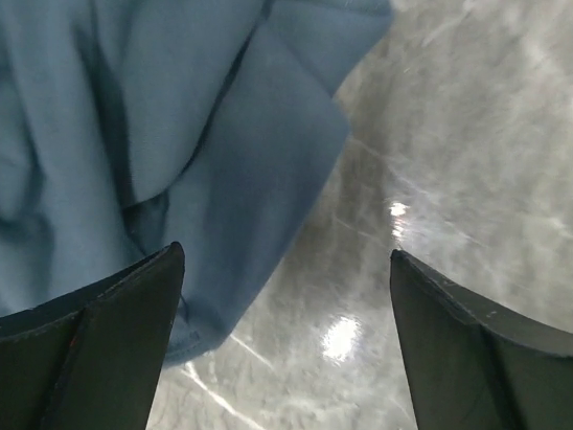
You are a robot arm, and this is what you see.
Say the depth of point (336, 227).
176 millimeters
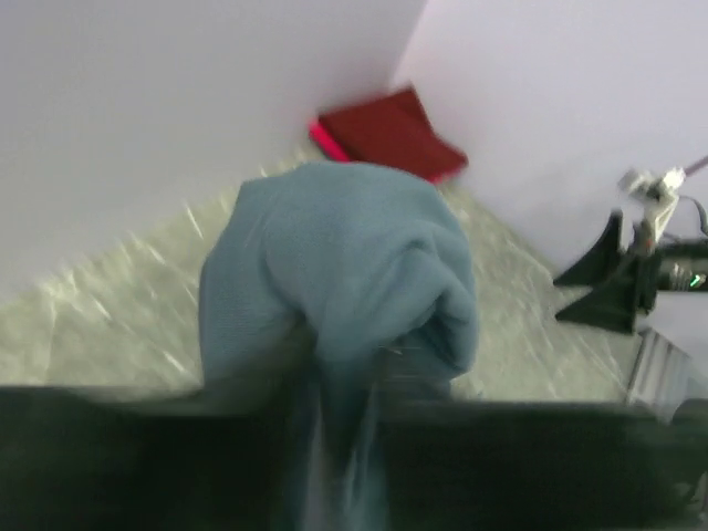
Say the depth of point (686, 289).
461 millimeters
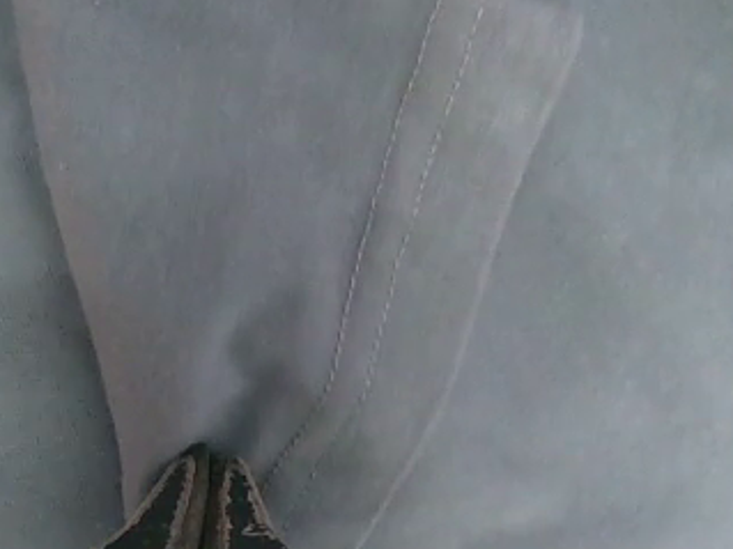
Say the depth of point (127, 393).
137 millimeters
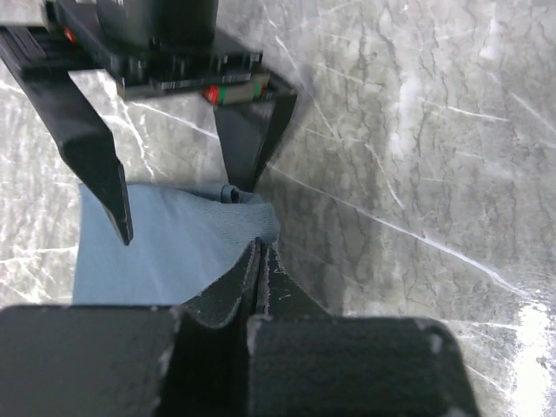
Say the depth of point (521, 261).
176 millimeters
